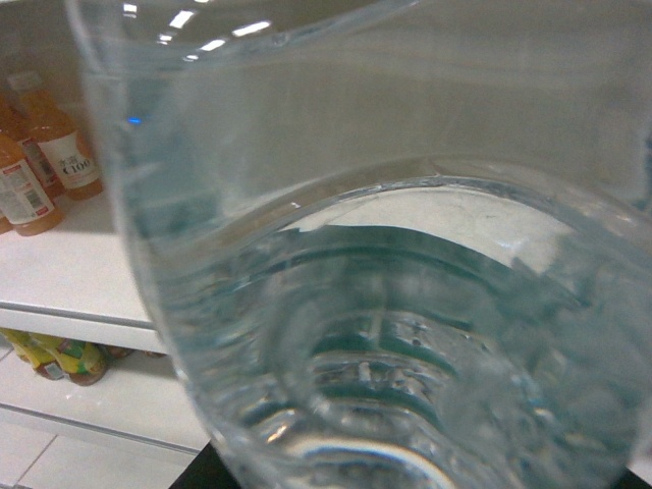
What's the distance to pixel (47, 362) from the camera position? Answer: 718 millimetres
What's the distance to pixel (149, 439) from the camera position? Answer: 623 millimetres
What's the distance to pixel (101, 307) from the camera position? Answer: 442 millimetres
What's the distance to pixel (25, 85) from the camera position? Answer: 595 millimetres
